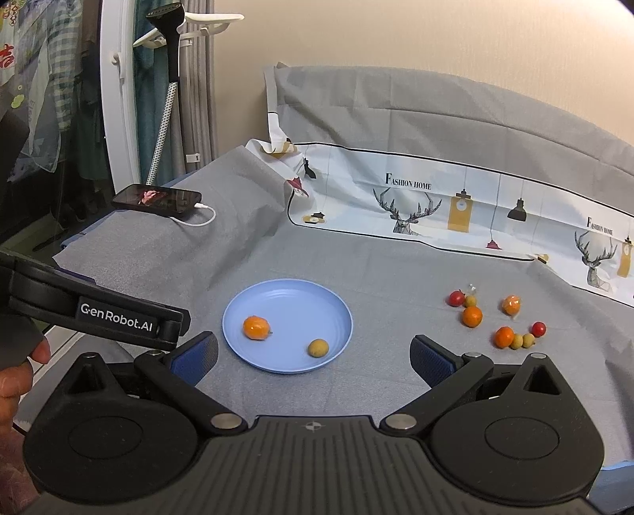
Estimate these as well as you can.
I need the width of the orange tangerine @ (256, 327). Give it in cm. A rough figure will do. 4
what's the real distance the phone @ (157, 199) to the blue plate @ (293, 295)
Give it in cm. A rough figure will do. 29
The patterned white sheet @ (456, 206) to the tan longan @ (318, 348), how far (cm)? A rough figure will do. 56
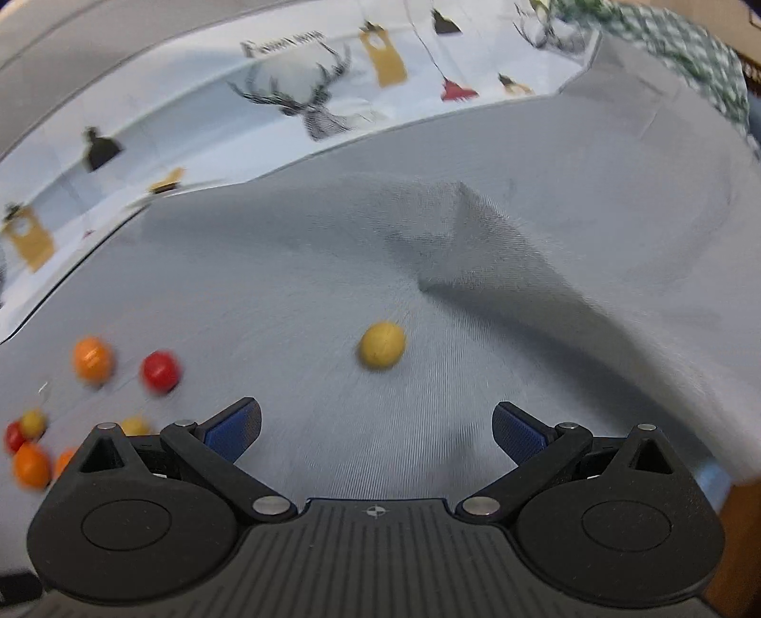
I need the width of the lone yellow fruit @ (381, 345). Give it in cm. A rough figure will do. 3
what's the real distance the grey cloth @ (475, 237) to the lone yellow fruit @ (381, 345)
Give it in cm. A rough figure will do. 9
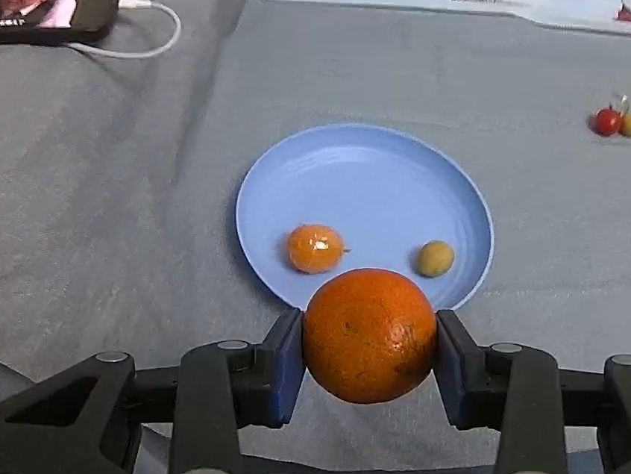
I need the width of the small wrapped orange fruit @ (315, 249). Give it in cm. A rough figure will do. 4
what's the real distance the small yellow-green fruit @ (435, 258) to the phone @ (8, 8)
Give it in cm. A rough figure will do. 35
